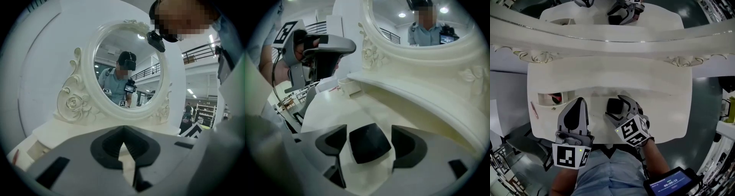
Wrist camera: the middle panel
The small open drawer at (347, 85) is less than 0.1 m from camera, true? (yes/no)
No
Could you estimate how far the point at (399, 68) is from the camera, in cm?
Roughly 17.8 cm from the viewpoint.
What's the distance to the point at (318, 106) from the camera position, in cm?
It's about 23.2 cm away.
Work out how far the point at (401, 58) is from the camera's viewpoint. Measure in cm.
14.6 cm.
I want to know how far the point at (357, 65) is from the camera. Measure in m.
Around 0.585 m.
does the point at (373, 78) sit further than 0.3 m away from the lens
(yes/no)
No
